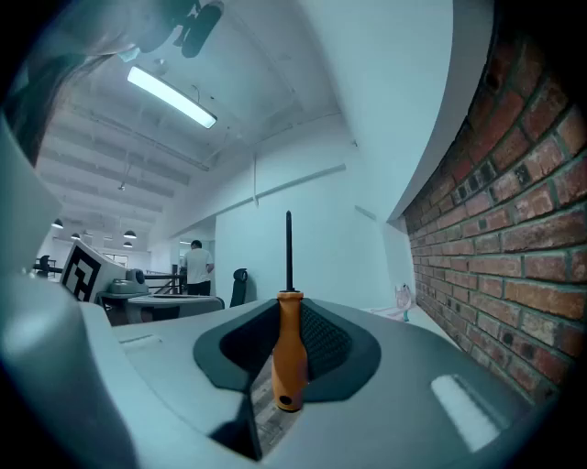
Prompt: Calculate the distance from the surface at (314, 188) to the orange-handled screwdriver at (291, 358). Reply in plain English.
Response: My estimate is 1.58 metres.

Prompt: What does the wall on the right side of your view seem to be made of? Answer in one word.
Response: Brick

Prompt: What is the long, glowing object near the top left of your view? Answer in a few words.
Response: A ceiling light

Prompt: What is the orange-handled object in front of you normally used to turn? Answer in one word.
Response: Screws

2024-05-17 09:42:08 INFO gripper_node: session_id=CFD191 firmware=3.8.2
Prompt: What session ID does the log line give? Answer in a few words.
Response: CFD191

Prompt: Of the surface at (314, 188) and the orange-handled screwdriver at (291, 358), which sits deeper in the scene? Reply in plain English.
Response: The farther one is the surface at (314, 188).

